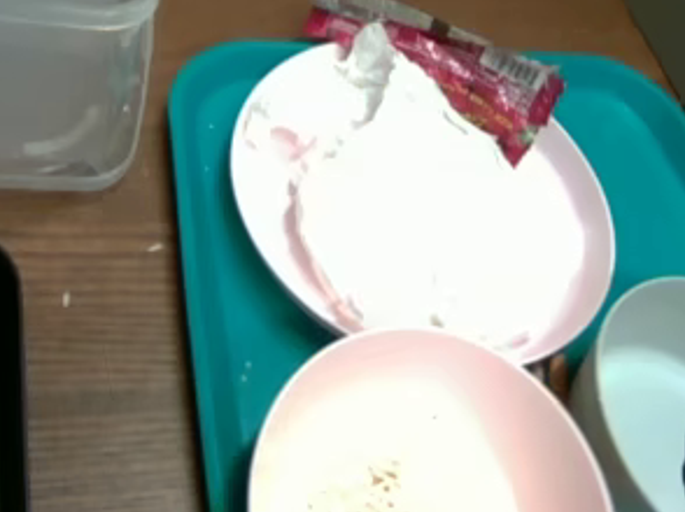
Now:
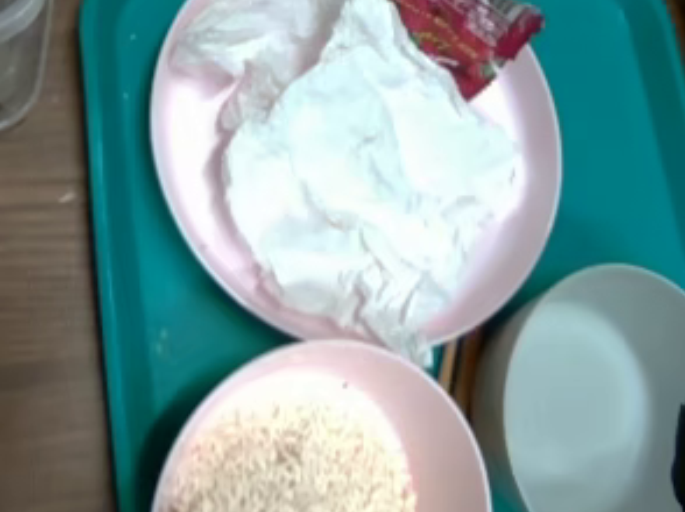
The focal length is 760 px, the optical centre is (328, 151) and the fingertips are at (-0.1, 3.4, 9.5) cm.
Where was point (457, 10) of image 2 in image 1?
[489, 86]
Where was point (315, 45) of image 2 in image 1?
[369, 117]
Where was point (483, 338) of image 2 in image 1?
[567, 376]
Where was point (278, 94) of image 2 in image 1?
[340, 146]
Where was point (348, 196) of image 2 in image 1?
[418, 232]
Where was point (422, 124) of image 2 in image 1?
[475, 169]
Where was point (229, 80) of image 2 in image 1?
[296, 150]
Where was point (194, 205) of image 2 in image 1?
[276, 253]
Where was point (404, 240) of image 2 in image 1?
[476, 279]
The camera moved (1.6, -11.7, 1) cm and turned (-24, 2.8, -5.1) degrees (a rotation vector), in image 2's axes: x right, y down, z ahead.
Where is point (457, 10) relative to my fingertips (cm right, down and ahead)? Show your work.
Match in image 1: (489, 86)
Lens distortion: small
Corrected for the turn = (489, 86) rotated by (24, -2.8, 5.1) degrees = (490, -249)
Disparity in y = -249 - 10 = -259 px
Pixels from centre = -249 - 151 = -400 px
Depth = (focal length * move down - pixels from centre * move ahead) / disparity = (760 * (-11.7) - (-400) * 1) / (-259) = (-8892 - (-400)) / (-259) = -8492 / (-259) = 32.8 cm
Right of the camera = (x - centre x) * depth / focal length = (457 - 328) * 32.8 / 760 = 5.6 cm
Down from the camera = (y - centre y) * depth / focal length = (10 - 151) * 32.8 / 760 = -6.1 cm
From the fingertips = (right, down, depth) - fingertips = (5.6, -6.1, 32.8) - (-0.1, 3.4, 9.5) = (5.7, -9.5, 23.3) cm
Would closing now pinch that exact spot? no
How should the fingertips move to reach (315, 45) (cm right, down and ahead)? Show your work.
Match in image 1: (369, 117)
Lens distortion: small
Corrected for the turn = (369, 117) rotated by (24, -2.8, 5.1) degrees = (353, -225)
Disparity in y = -225 - 45 = -270 px
Pixels from centre = -225 - 151 = -376 px
Depth = (focal length * move down - pixels from centre * move ahead) / disparity = (760 * (-11.7) - (-376) * 1) / (-270) = (-8892 - (-376)) / (-270) = -8516 / (-270) = 31.5 cm
Right of the camera = (x - centre x) * depth / focal length = (315 - 328) * 31.5 / 760 = -0.5 cm
Down from the camera = (y - centre y) * depth / focal length = (45 - 151) * 31.5 / 760 = -4.4 cm
From the fingertips = (right, down, depth) - fingertips = (-0.5, -4.4, 31.5) - (-0.1, 3.4, 9.5) = (-0.4, -7.8, 22.0) cm
Would closing now pinch that exact spot? no
